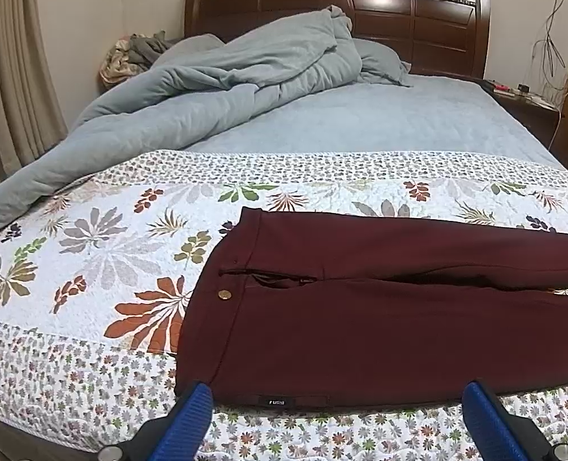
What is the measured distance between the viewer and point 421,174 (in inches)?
30.38

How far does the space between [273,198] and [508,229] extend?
1.560ft

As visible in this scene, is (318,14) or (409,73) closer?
(318,14)

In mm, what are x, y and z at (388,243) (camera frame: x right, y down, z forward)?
(163, 19, 525)

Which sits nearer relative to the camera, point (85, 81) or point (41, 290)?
point (41, 290)

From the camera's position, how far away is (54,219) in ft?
2.22

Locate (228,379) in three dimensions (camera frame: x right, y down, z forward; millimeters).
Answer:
(-66, 165, 358)

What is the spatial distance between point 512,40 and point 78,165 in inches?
95.23

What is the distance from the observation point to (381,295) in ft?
1.41

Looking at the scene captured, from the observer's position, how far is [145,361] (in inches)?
15.47

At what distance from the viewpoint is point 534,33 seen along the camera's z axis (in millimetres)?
1572

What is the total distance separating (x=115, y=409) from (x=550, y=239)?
75.2cm

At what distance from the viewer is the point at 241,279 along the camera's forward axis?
0.49 m

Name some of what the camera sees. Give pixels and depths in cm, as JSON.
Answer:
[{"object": "rumpled blue duvet", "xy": [202, 89], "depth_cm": 119.2}, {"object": "floral quilt", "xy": [111, 253], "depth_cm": 57.8}, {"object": "brass button", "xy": [224, 294], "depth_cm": 46.5}]

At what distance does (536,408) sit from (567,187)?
68.3 centimetres

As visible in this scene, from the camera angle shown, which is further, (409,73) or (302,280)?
(409,73)

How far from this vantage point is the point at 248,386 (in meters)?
0.35

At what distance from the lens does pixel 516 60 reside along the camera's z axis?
1.72m
